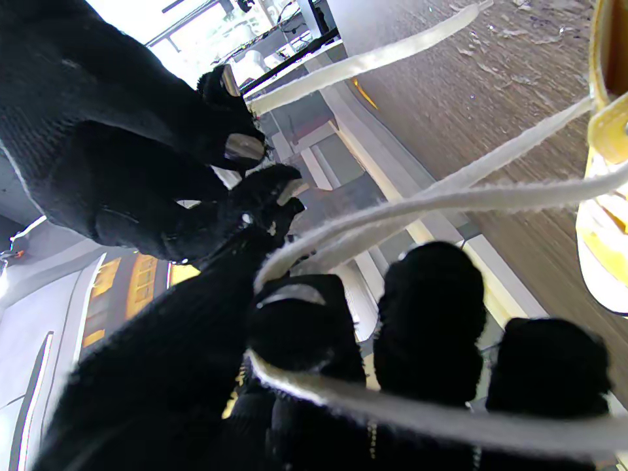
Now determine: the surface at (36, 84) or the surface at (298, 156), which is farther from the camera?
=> the surface at (298, 156)
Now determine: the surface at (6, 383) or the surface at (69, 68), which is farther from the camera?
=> the surface at (6, 383)
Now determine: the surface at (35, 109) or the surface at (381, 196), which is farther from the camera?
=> the surface at (381, 196)
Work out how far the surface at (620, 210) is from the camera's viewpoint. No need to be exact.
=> approximately 14 centimetres
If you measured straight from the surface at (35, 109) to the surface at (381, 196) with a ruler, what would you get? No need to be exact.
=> approximately 52 centimetres
